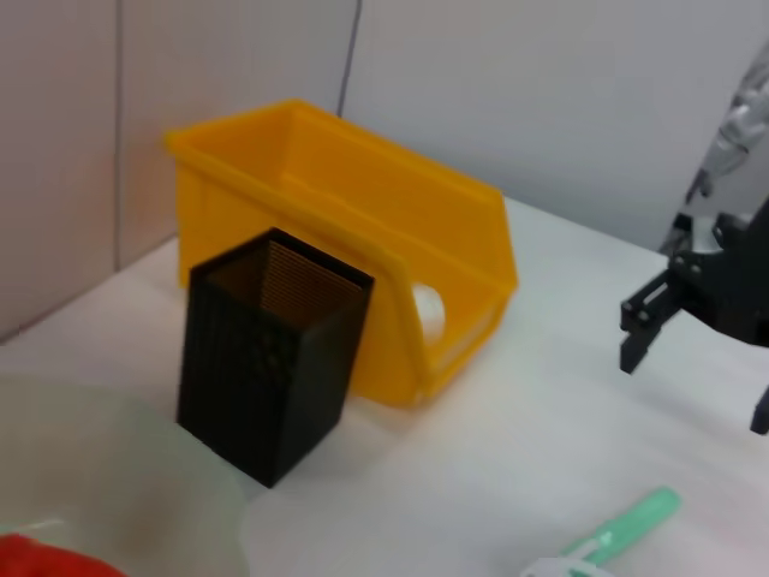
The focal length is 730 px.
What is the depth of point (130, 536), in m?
0.351
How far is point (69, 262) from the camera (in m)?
0.483
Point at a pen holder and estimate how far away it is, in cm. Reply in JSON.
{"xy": [249, 337], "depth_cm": 36.2}
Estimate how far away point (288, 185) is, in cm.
58.2
